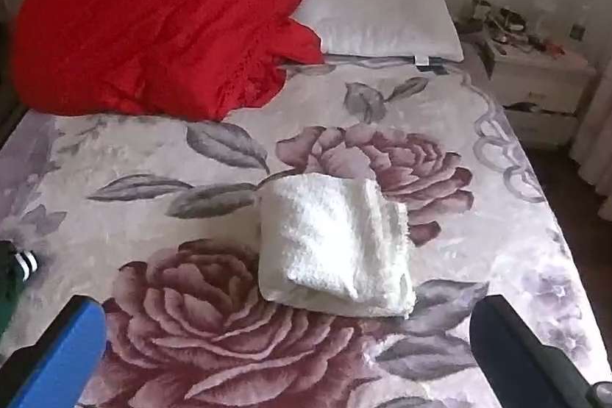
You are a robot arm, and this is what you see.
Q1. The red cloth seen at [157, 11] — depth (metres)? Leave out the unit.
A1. 1.187

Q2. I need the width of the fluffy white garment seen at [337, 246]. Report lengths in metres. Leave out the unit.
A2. 0.276

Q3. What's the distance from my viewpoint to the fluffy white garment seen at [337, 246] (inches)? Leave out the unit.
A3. 31.0

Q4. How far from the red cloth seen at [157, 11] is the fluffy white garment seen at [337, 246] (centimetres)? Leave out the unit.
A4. 84.2

